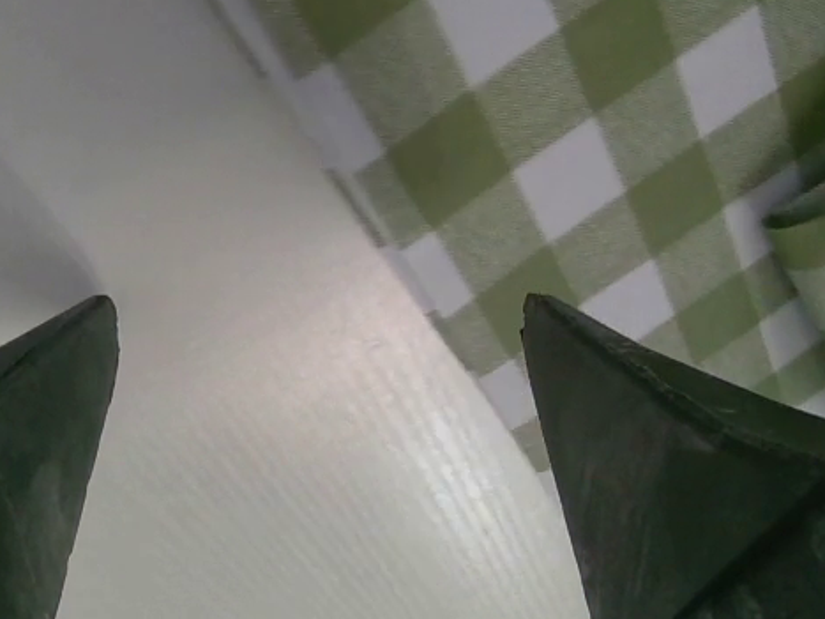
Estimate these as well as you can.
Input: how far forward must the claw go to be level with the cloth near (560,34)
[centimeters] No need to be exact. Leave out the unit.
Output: 5
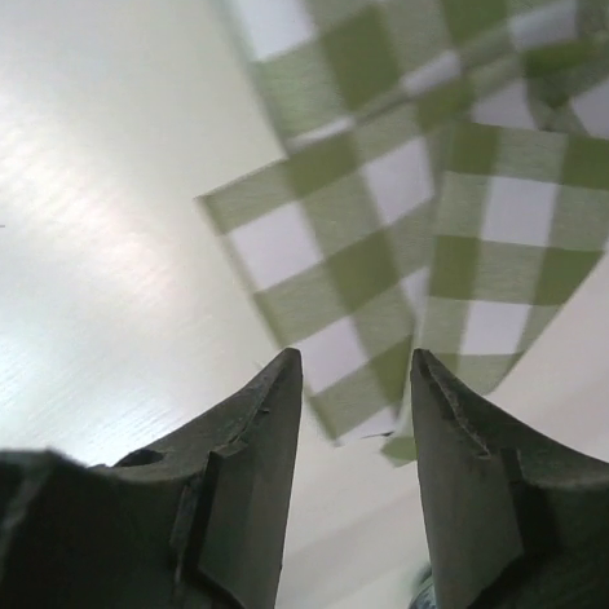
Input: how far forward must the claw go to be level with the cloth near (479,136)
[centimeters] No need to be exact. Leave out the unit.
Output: 8
